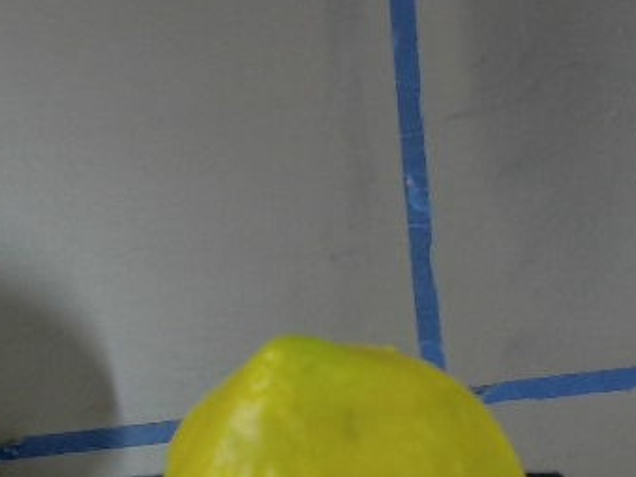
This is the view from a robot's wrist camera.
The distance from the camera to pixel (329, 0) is 13.0 inches.
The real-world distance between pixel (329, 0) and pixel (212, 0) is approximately 1.7 inches.
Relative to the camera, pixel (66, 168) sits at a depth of 13.4 inches.
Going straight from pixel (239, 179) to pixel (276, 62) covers 1.9 inches.
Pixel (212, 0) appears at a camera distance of 12.9 inches.
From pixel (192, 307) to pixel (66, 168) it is 3.0 inches.
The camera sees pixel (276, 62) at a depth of 13.2 inches.
